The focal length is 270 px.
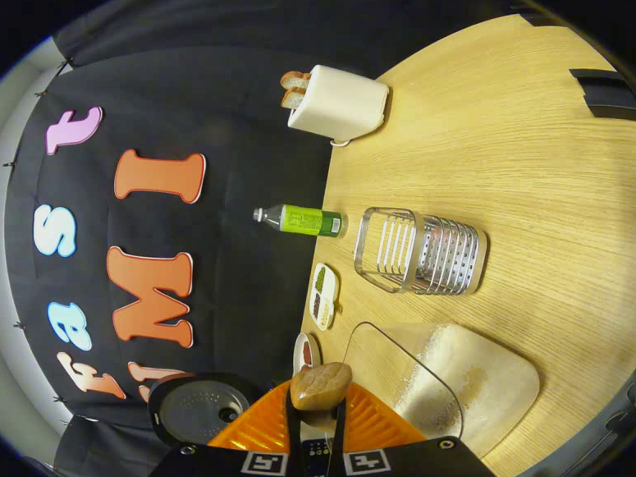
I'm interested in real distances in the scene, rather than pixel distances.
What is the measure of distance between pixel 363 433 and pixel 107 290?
95.4 cm

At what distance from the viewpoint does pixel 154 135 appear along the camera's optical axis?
2.124 feet

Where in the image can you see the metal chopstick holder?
[420, 252]

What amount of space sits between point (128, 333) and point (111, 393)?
473 millimetres

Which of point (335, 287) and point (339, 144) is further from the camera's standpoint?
point (339, 144)

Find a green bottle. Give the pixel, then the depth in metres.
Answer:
(301, 219), 0.556 metres

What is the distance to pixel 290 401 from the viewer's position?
102 mm

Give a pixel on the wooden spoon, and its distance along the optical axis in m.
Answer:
(321,384), 0.103 m

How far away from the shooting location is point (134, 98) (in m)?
0.592

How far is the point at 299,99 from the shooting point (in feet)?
1.423

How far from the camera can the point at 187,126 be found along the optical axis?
2.207 ft

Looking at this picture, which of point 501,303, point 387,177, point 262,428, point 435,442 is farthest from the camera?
point 387,177

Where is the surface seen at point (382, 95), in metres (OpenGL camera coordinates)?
(0.121, 0.304, -0.411)

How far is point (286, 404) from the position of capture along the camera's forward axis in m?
0.100

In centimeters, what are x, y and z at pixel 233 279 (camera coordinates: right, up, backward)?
(-26.9, -14.5, -79.9)

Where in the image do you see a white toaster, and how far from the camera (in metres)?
[334, 103], 0.400 metres

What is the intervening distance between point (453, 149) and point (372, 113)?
190 mm

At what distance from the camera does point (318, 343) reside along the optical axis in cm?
71.1

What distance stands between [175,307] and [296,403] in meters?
0.821

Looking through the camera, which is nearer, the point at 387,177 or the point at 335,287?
the point at 387,177

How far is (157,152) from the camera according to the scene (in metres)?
0.662
